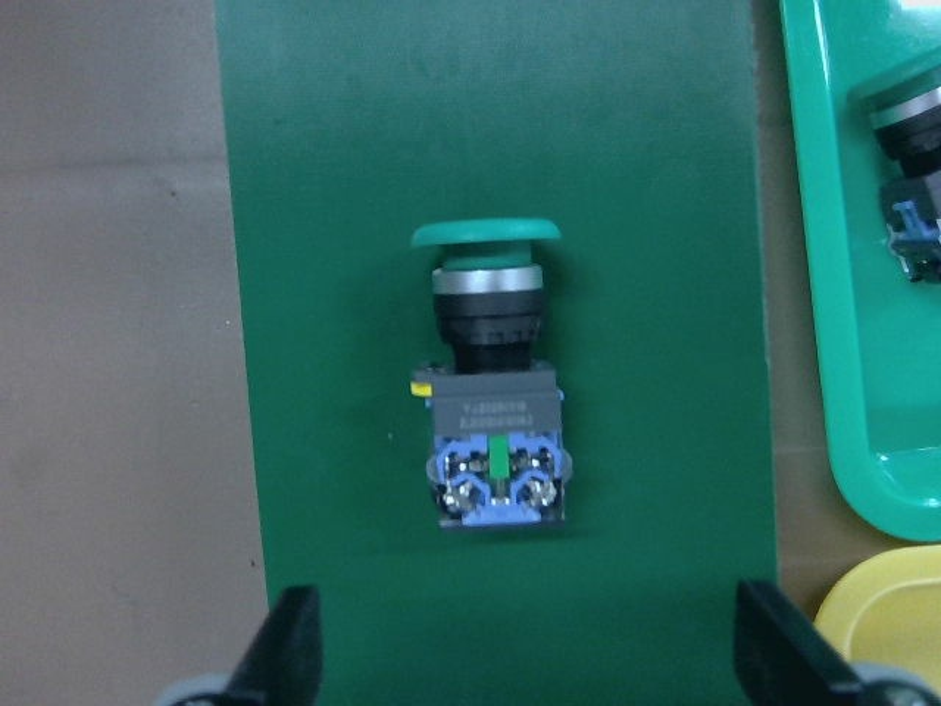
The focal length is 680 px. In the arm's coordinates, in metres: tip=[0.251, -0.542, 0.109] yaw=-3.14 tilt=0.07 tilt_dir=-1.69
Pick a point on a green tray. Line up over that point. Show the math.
Green tray: at (877, 319)
Where the gripper would land: (515, 552)
Error right in the picture ≈ 0.145 m
Error up in the picture ≈ 0.067 m
Picture right, in the arm's axes = (cos(yaw), sin(yaw)) = (cos(-3.14), sin(-3.14)) = (-1.000, -0.002)
Picture up, in the arm's axes = (-sin(yaw), cos(yaw)) = (0.002, -1.000)
Move = error right * picture right + error up * picture up = 0.145 * (-1.000, -0.002) + 0.067 * (0.002, -1.000) = (-0.145, -0.067) m
Target = tip + move = (0.251, -0.542) + (-0.145, -0.067) = (0.106, -0.609) m
Length of the move = sqrt((-0.145)^2 + (-0.067)^2) = 0.160 m
Lined up before moving (within 0.02 m)? 0.160 >= 0.02, so no
